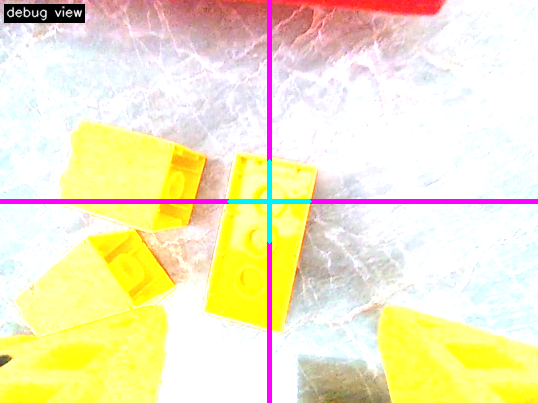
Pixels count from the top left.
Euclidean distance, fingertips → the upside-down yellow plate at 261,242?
3.7 cm
